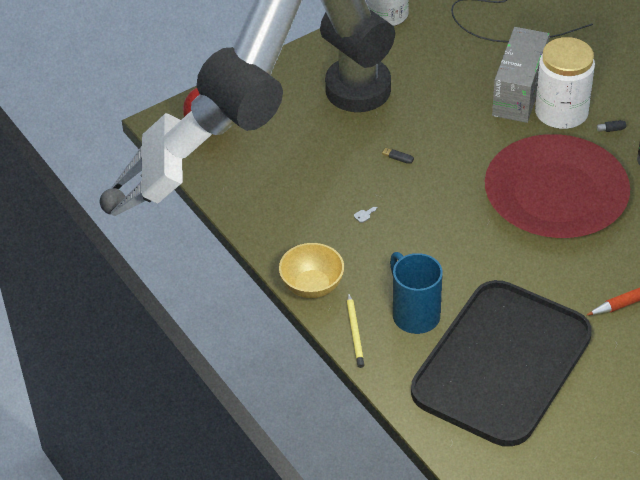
Question: Distance, the box near [519, 75] to the tray near [501, 362]?
Answer: ~1.7ft

Question: Edge to edge, how wide is the plate near [557, 186]?
Answer: ~0.7ft

Question: What's the actual width across the mug near [416, 292]?
Answer: ~0.2ft

Question: How long is the box near [519, 75], as best you can tell?
Answer: ~0.5ft

Question: Measure the width of the box near [519, 75] from the image.
Answer: ~0.2ft

